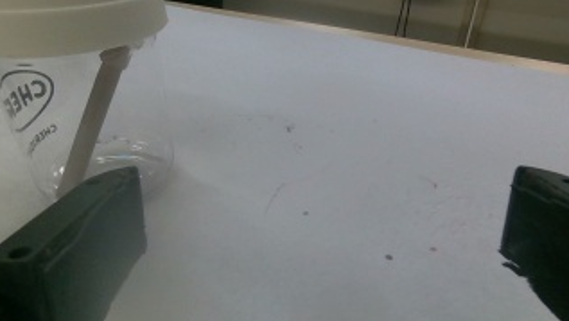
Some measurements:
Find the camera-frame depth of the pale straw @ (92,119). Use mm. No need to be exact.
169
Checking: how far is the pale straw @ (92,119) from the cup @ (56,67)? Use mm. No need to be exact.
26
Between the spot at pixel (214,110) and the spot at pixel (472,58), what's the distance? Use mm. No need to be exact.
289
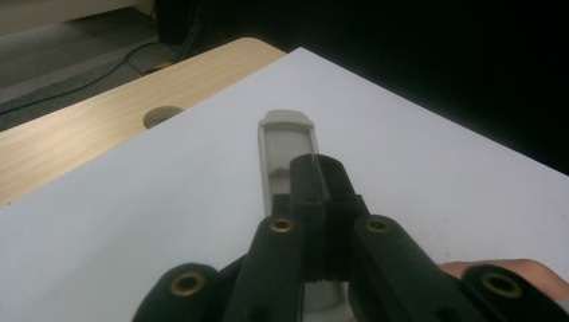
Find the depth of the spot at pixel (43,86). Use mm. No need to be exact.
1264
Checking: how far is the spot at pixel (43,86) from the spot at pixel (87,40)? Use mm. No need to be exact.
427
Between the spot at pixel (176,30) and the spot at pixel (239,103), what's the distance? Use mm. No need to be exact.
1298
